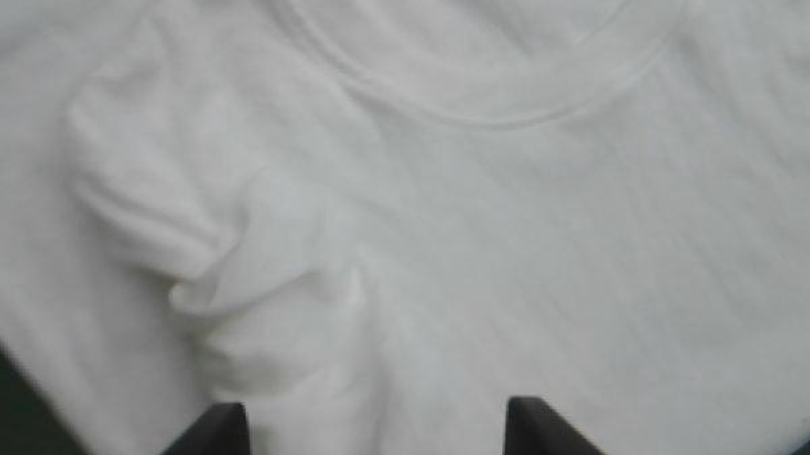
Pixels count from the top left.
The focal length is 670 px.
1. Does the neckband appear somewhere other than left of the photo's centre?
Yes.
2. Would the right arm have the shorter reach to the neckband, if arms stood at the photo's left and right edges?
Yes.
